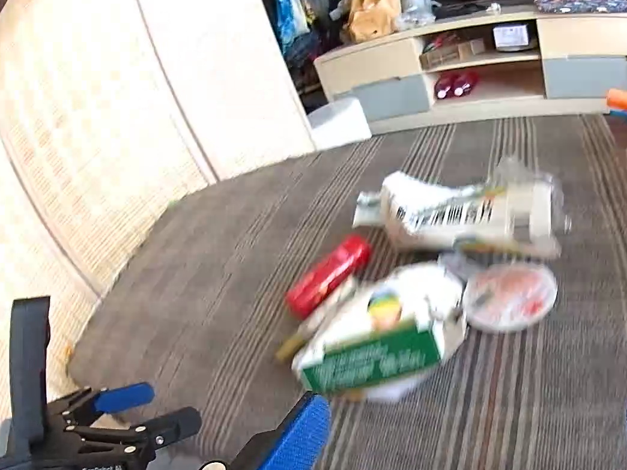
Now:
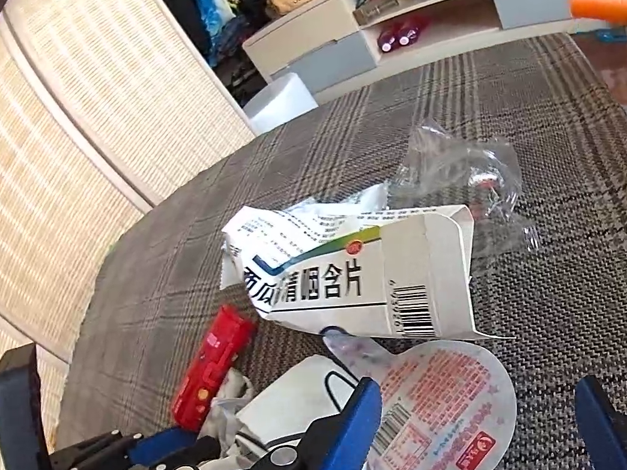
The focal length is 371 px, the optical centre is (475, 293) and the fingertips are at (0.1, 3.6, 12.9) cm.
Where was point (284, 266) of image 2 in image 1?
[434, 206]
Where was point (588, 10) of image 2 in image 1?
[618, 104]
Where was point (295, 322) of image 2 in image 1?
[435, 238]
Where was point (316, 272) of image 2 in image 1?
[460, 209]
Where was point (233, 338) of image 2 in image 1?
[361, 254]
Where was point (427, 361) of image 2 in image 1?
[505, 272]
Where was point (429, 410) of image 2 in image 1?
[507, 291]
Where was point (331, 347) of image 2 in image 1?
[442, 263]
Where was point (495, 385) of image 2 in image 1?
[545, 282]
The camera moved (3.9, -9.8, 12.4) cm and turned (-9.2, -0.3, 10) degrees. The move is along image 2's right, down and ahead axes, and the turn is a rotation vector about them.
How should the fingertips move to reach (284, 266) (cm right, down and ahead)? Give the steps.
In image 1: (434, 206)
Lens distortion: too large to triangulate
Depth ≈ 15.5 cm
Right of the camera ≈ -8.8 cm
Down from the camera ≈ -1.3 cm
From the fingertips = (right, down, depth) - fingertips = (-8.8, -1.3, 15.5) - (0.1, 3.6, 12.9) = (-8.9, -4.9, 2.6) cm
Between the fingers? no
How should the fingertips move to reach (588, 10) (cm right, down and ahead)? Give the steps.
In image 1: (618, 104)
Lens distortion: too large to triangulate
Depth ≈ 20.1 cm
Right of the camera ≈ 8.2 cm
Down from the camera ≈ -20.5 cm
From the fingertips = (right, down, depth) - fingertips = (8.2, -20.5, 20.1) - (0.1, 3.6, 12.9) = (8.1, -24.1, 7.2) cm
Between the fingers? no
